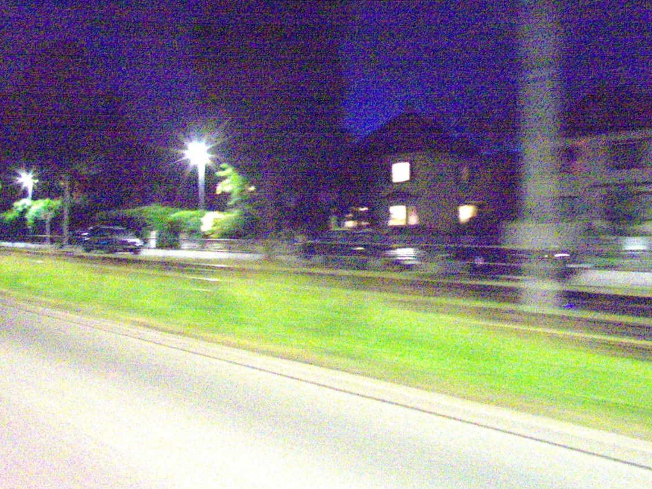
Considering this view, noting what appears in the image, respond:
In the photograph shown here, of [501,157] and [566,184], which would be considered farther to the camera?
[501,157]

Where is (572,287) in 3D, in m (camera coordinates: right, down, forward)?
(6.58, 1.12, 14.85)

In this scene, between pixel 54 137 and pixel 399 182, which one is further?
pixel 399 182

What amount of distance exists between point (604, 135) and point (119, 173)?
62339 mm

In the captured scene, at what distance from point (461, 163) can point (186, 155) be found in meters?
37.0

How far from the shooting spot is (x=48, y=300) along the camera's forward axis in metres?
11.7

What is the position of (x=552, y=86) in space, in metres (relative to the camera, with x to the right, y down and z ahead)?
(3.99, -2.69, 9.61)

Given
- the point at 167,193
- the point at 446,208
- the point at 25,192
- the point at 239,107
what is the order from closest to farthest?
the point at 239,107, the point at 446,208, the point at 167,193, the point at 25,192

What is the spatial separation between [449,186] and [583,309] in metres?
29.4

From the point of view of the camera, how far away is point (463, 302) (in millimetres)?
11852

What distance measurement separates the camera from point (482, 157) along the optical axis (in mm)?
45893

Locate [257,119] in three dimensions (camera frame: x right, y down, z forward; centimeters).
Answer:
(-262, -476, 2206)

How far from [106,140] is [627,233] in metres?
31.0

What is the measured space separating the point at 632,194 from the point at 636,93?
9640mm

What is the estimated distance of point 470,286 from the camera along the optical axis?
1478 cm

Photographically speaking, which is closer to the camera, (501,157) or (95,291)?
(95,291)

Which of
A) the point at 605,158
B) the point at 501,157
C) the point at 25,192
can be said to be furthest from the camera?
the point at 25,192

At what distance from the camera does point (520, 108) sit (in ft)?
158

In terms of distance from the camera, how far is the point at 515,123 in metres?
45.9

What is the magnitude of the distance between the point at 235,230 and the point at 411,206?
11.5 m

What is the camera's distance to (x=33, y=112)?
34280 mm

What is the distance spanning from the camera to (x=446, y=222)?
3862cm

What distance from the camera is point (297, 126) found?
20.3 m
